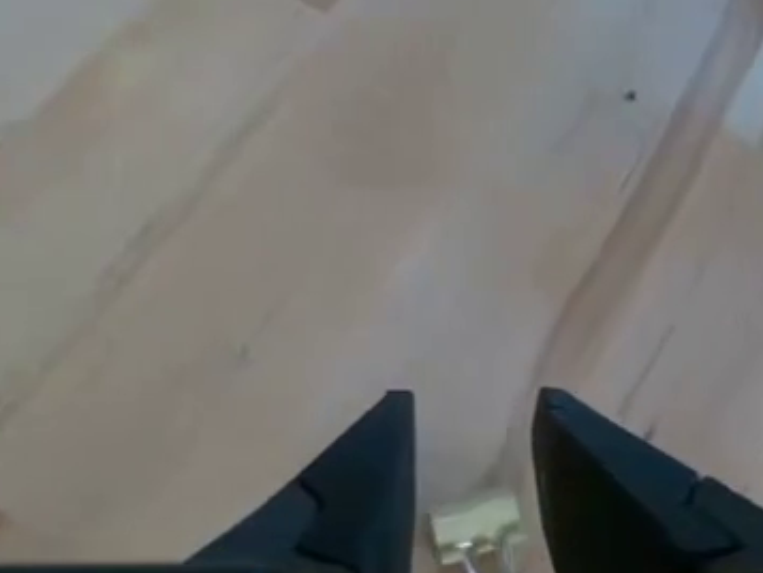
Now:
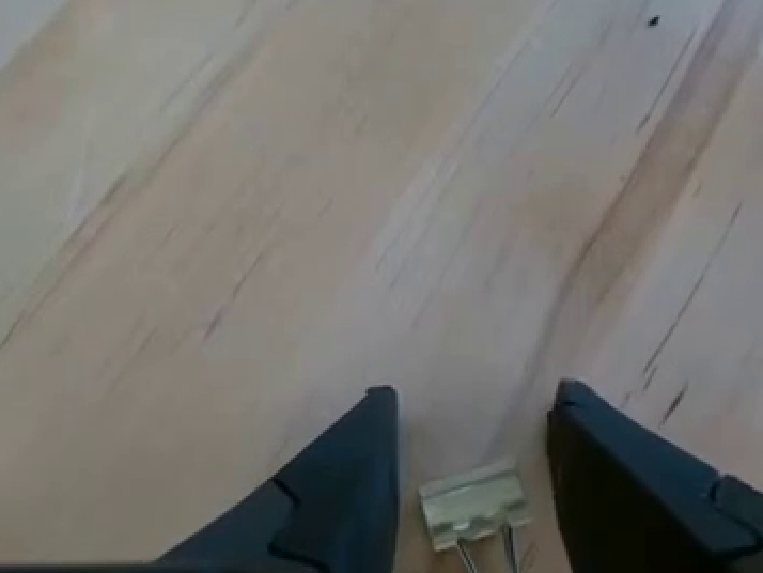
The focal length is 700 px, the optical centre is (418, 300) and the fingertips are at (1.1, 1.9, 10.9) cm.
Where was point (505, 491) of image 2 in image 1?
[503, 514]
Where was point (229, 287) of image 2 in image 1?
[257, 321]
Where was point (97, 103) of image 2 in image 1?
[127, 155]
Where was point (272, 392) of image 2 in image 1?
[294, 419]
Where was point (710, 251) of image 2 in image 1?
[679, 303]
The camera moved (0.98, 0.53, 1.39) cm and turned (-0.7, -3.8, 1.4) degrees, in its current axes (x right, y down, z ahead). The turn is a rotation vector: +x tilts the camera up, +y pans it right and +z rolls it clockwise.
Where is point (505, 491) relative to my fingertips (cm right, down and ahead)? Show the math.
Same point in image 1: (503, 514)
Lens distortion: small
With the camera's turn undone = (503, 514) rotated by (0.7, 3.8, -1.4) degrees = (555, 504)
Shift in x = 555 - 505 = 50 px
Pixels from centre = 555 - 418 = 137 px
Depth = (focal length * move right - pixels from centre * move ahead) / shift = (700 * 0.98 - 137 * 1.39) / 50 = (686 - 190.43) / 50 = 495.57 / 50 = 9.9 cm
Right of the camera = (x - centre x) * depth / focal length = (505 - 418) * 9.9 / 700 = 1.2 cm
Down from the camera = (y - centre y) * depth / focal length = (491 - 300) * 9.9 / 700 = 2.7 cm
From the fingertips = (right, down, depth) - fingertips = (1.2, 2.7, 9.9) - (1.1, 1.9, 10.9) = (0.1, 0.8, -1.0) cm
Between the fingers? yes
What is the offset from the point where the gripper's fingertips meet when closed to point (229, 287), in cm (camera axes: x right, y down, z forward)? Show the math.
Same point in image 1: (257, 321)
Lens distortion: small
With the camera's turn undone = (257, 321) rotated by (0.7, 3.8, -1.4) degrees = (306, 316)
Shift in x = 306 - 229 = 77 px
Pixels from centre = 306 - 418 = -112 px
Depth = (focal length * move right - pixels from centre * move ahead) / shift = (700 * 0.98 - (-112) * 1.39) / 77 = (686 - (-155.68)) / 77 = 841.68 / 77 = 10.9 cm
Right of the camera = (x - centre x) * depth / focal length = (229 - 418) * 10.9 / 700 = -2.9 cm
Down from the camera = (y - centre y) * depth / focal length = (287 - 300) * 10.9 / 700 = -0.2 cm
From the fingertips = (right, down, depth) - fingertips = (-2.9, -0.2, 10.9) - (1.1, 1.9, 10.9) = (-4.0, -2.1, 0.0) cm
Between the fingers? no
